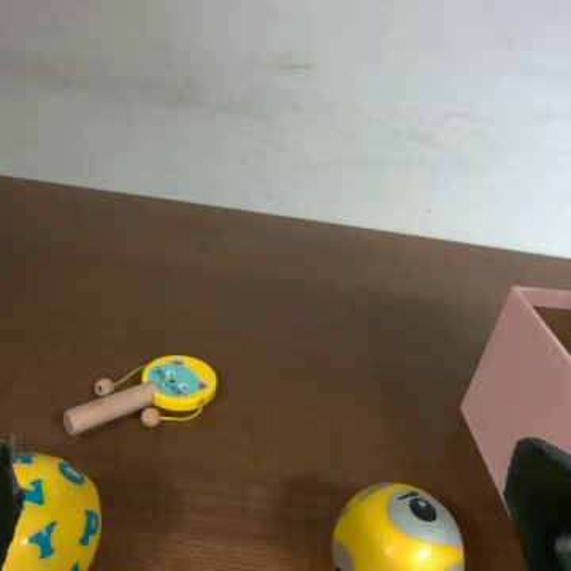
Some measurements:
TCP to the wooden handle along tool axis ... 170 mm
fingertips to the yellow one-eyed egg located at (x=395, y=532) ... 149 mm
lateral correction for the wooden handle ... 100 mm left
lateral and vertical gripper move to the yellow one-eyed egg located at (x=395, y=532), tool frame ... 54 mm right, 115 mm down
